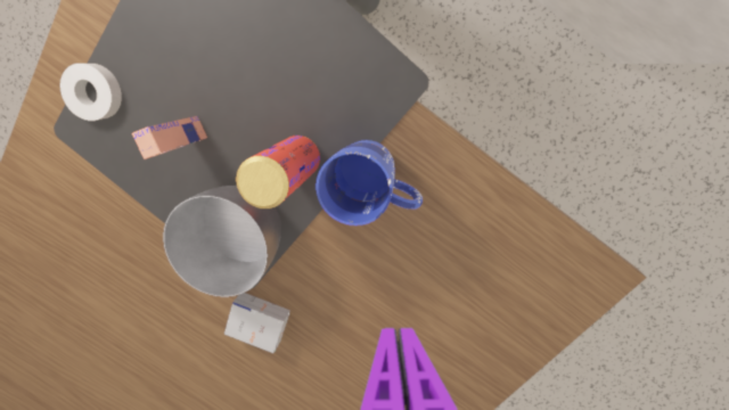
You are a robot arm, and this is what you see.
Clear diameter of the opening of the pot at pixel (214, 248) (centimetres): 13cm
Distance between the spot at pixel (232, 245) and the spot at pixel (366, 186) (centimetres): 20cm
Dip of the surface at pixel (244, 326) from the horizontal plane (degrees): 0°
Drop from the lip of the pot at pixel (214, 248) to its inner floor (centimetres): 8cm
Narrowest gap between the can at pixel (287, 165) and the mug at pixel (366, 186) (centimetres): 2cm
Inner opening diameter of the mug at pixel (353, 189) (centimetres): 7cm
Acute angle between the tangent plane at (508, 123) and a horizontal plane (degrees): 0°
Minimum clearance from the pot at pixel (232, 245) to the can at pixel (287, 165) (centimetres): 4cm
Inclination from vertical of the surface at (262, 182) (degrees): 90°
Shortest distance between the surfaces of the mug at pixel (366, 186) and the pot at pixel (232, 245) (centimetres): 8cm
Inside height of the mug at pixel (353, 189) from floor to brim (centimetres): 10cm
